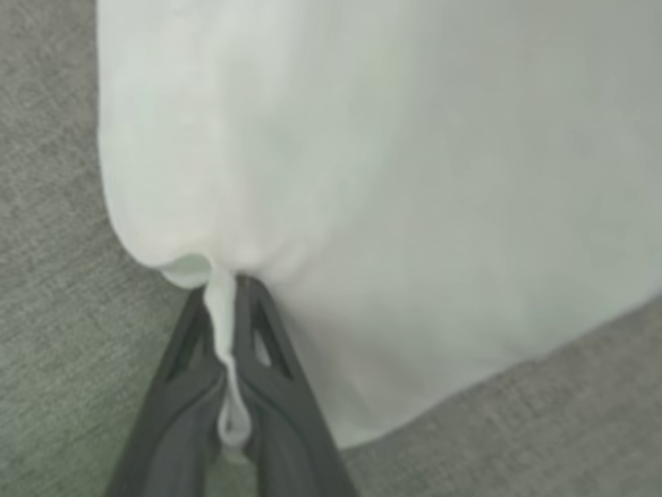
The distance between the lens and the white sleeve located at [447, 97] is 3.7 inches.
From where the picture was taken, the spot at pixel [419, 76] is about 3.7 inches away.
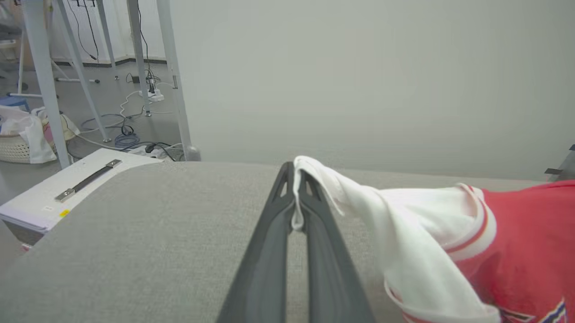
The distance between the lens and the floor located at [131, 87] is 73.3 inches.
From where the picture was taken, the spot at pixel [82, 202] is about 12.9 inches away.
